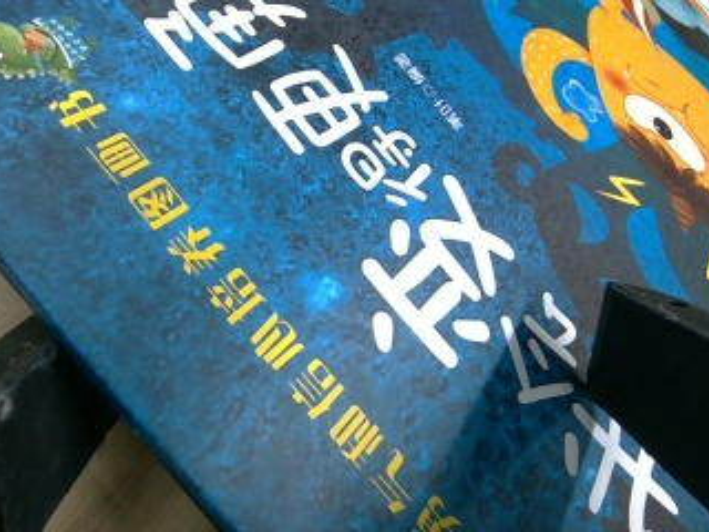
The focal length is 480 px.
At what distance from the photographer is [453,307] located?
0.092 m

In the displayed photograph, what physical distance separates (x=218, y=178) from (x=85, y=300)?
0.095ft

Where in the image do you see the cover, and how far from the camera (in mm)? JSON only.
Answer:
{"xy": [291, 256], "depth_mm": 80}

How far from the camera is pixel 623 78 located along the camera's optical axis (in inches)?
7.12

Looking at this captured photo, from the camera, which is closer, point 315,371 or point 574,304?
point 315,371

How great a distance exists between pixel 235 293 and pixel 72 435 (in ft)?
0.101

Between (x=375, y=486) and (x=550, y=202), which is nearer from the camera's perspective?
(x=375, y=486)

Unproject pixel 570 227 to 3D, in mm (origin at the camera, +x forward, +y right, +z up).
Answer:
(120, 52, 9)

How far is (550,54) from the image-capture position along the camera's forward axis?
0.538 ft

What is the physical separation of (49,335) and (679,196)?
18.0cm

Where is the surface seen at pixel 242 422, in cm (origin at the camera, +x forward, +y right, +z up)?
(6.7, -1.6, -2.2)

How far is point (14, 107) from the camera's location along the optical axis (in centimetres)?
6.9

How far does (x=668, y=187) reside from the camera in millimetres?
162

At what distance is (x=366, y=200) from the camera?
9.2 cm

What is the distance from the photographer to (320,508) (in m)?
0.068

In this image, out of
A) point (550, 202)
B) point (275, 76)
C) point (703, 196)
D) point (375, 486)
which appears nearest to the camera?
point (375, 486)

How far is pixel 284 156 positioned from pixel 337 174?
0.011 m

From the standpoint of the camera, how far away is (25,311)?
0.101 m
